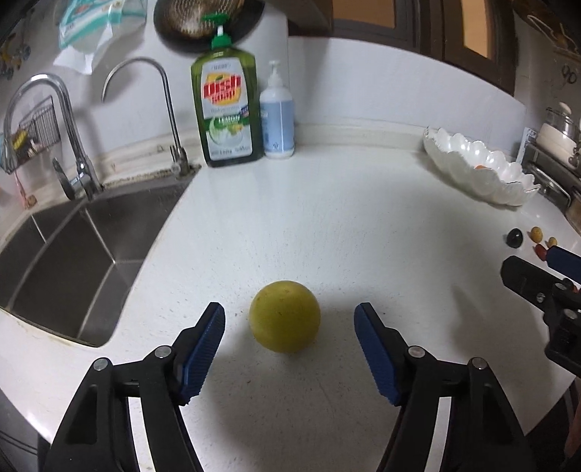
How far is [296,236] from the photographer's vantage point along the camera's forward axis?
246mm

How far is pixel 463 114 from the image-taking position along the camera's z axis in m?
0.429

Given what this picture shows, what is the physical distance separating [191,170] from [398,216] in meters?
0.382

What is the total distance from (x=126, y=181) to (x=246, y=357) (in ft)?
1.659

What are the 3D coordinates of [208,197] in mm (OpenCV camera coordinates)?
(-118, -56, 320)

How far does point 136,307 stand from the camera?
0.572 feet

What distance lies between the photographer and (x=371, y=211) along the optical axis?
0.918 ft

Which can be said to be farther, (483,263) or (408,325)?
(483,263)

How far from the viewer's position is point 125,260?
0.508 metres

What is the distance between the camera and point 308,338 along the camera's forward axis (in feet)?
0.437

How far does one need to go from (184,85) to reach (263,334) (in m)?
0.505

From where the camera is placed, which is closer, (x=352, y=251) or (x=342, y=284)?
(x=342, y=284)

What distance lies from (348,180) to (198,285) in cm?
26.4

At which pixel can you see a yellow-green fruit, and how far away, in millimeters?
[284,316], 129 millimeters

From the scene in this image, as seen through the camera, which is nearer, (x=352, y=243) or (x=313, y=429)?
(x=313, y=429)

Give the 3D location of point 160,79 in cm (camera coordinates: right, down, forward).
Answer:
(-28.1, -34.3, 36.6)

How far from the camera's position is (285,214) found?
10.95 inches

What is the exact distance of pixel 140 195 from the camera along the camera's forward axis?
1.338 ft
